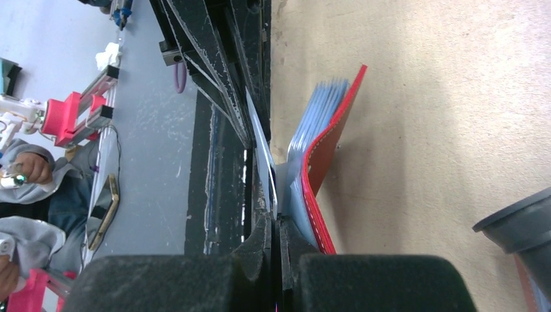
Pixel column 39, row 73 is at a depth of 83.3 inches.
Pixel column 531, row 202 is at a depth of 3.8 inches.
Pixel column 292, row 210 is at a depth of 5.0 inches.
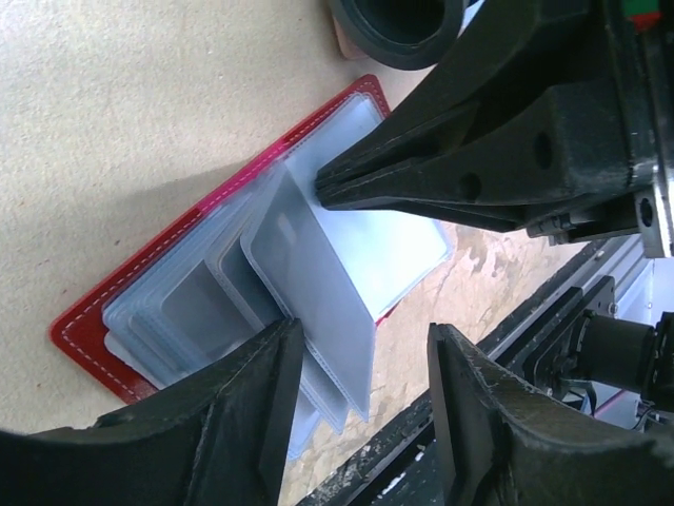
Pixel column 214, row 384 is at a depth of 3.6 inches.
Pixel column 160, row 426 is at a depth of 2.7 inches.
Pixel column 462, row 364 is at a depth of 3.9 inches.
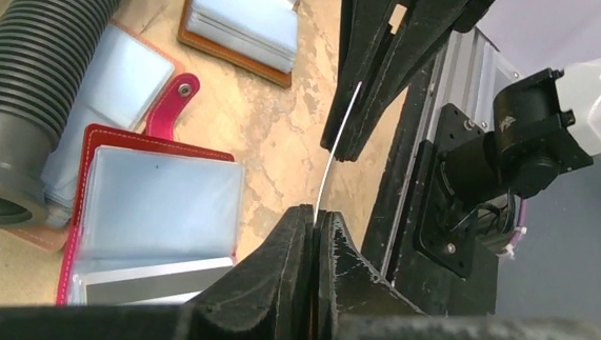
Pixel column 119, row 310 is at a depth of 1.4 inches.
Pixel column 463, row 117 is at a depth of 20.7 inches.
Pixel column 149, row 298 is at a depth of 10.5 inches.
